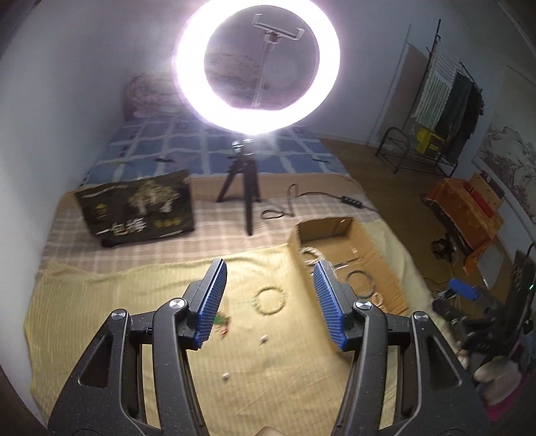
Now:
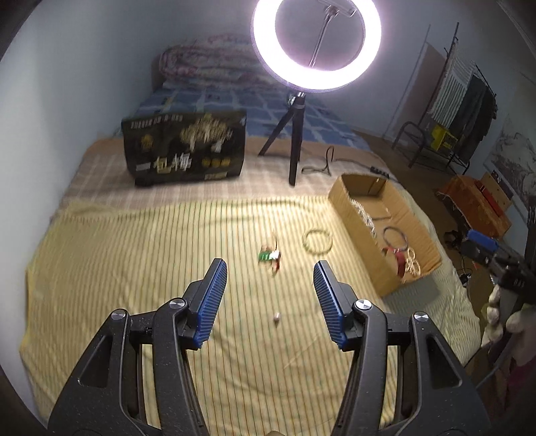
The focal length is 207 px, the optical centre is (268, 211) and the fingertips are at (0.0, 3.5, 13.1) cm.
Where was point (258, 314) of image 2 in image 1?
[209, 372]
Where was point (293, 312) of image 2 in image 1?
[241, 371]
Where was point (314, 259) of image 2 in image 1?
[263, 320]
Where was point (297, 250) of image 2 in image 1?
[247, 310]
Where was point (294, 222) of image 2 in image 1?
[246, 281]
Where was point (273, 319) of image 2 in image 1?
[223, 377]
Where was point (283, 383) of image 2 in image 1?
[234, 427]
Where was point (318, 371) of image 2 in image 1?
[265, 419]
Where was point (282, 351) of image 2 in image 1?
[232, 403]
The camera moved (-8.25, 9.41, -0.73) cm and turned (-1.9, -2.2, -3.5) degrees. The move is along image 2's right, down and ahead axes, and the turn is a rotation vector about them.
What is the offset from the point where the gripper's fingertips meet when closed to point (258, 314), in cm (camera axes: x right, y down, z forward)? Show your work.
In image 1: (209, 372)
Lens distortion: too large to triangulate
Depth: about 25.6 cm
Right of the camera: about -1.4 cm
Down from the camera: about 13.9 cm
Offset = (right, down, depth) - fingertips = (-1.4, 13.9, 25.6) - (0.0, 3.5, 13.1) = (-1.4, 10.4, 12.5) cm
Between the fingers? no
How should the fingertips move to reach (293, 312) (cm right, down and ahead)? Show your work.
In image 1: (241, 371)
Lens distortion: too large to triangulate
Depth: about 26.6 cm
Right of the camera: about 3.5 cm
Down from the camera: about 14.2 cm
Offset = (right, down, depth) - fingertips = (3.5, 14.2, 26.6) - (0.0, 3.5, 13.1) = (3.5, 10.7, 13.5) cm
Between the fingers? no
